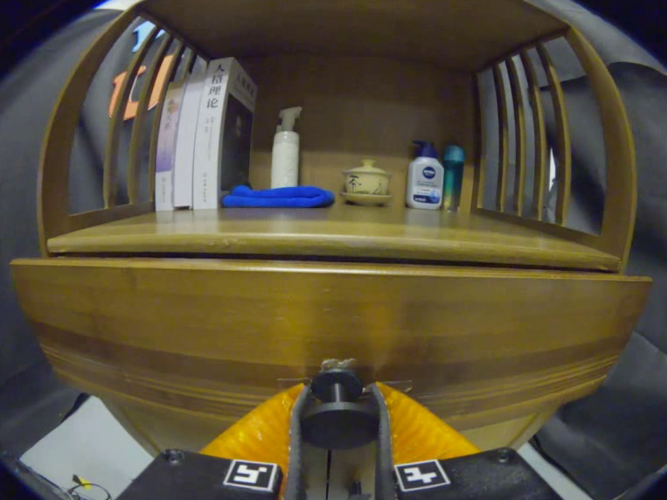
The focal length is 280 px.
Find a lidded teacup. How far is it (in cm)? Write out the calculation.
Position in the image: (366, 182)
Edges: (343, 182), (389, 182)
Size in pixels = 389 − 343 = 46 px
Physical size ≈ 6.9 cm
Depth = focal length × physical size ÷ size in pixels = 280 × 6.9 ÷ 46 = 42.0 cm
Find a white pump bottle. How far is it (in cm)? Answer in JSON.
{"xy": [286, 149], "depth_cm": 39.9}
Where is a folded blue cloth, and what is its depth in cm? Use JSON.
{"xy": [279, 196], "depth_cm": 34.1}
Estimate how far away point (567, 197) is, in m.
0.24
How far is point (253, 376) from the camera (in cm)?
14.8
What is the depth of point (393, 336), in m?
0.14
